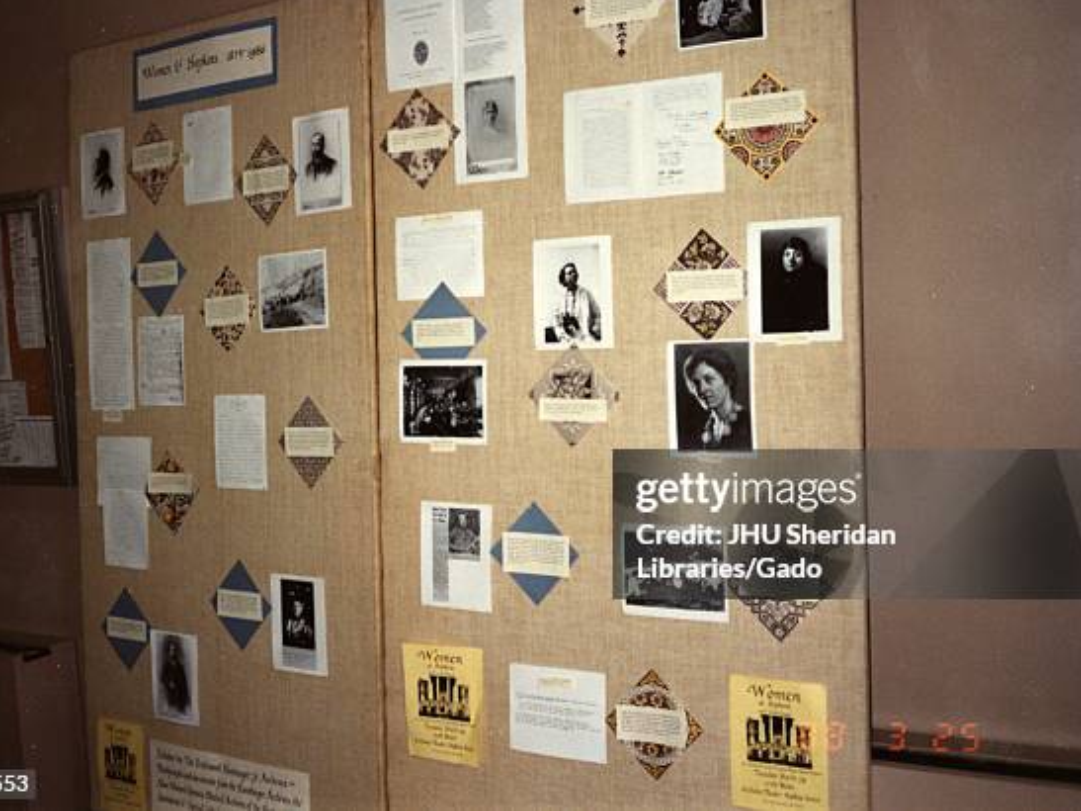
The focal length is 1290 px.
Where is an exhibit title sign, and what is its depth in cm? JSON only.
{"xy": [206, 64], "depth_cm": 332.5}
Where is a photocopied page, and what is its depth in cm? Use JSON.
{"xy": [109, 327], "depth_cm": 342.7}
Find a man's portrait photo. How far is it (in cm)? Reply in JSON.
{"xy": [323, 163], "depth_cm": 319.5}
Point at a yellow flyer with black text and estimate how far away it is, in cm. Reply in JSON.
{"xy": [443, 701], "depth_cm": 308.7}
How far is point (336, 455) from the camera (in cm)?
319.3
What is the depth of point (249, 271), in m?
3.296
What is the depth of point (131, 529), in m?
3.449
